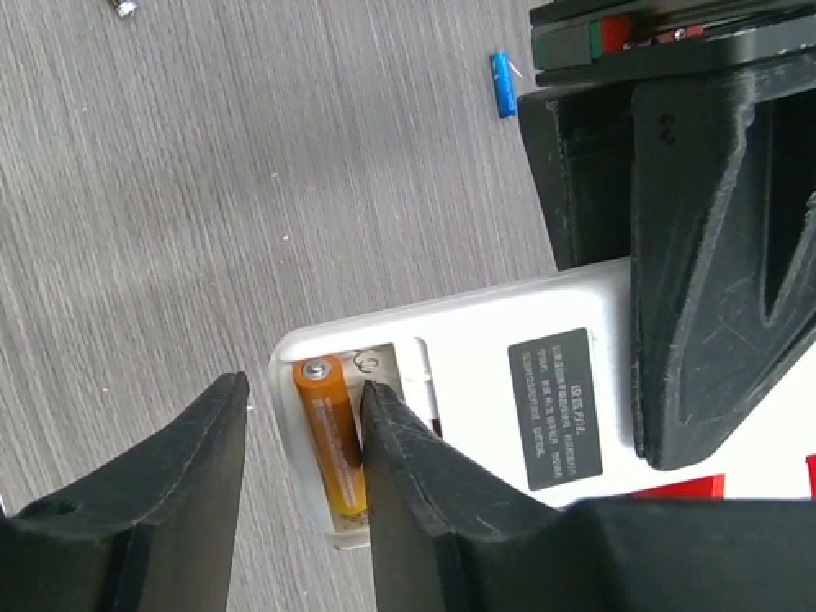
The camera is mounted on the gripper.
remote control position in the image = x=507, y=380
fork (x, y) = Fork not found.
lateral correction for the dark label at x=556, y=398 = Right: 5.4cm.
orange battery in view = Yes.
